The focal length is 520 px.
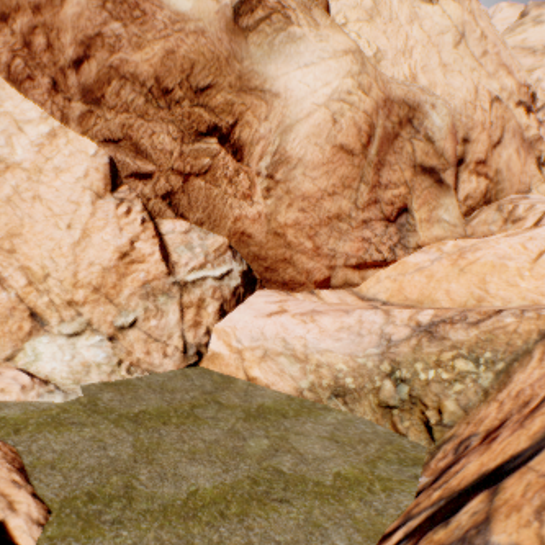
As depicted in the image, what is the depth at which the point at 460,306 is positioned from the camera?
1522cm

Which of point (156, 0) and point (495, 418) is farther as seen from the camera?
point (156, 0)

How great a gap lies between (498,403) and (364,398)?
3.38 metres

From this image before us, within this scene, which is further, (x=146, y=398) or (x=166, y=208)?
(x=166, y=208)

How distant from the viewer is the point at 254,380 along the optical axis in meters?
13.9

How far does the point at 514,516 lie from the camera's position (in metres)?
5.55

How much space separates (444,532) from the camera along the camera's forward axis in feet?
21.1

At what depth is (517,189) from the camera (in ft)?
75.4

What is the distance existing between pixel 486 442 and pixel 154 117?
11800mm

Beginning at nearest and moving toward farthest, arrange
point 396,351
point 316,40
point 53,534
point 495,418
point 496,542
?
point 496,542 → point 53,534 → point 495,418 → point 396,351 → point 316,40

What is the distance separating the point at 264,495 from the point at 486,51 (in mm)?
21021

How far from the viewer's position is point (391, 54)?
2094 cm

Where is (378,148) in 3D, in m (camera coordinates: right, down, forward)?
(3.00, -3.56, 17.08)

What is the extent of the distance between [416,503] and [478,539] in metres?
3.22

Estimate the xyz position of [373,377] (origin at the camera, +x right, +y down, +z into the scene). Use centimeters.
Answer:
(233, 256, 1278)

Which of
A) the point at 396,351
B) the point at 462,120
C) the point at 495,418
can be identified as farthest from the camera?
the point at 462,120

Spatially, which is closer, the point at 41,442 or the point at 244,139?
the point at 41,442

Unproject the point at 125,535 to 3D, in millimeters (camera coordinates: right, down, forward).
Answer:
(-2164, 3903, 7065)

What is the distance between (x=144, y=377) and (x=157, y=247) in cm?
384

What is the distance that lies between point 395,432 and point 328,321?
3.66 metres

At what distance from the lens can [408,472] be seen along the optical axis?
10.5 metres

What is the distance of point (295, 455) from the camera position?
10.5m

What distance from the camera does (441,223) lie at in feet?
62.1
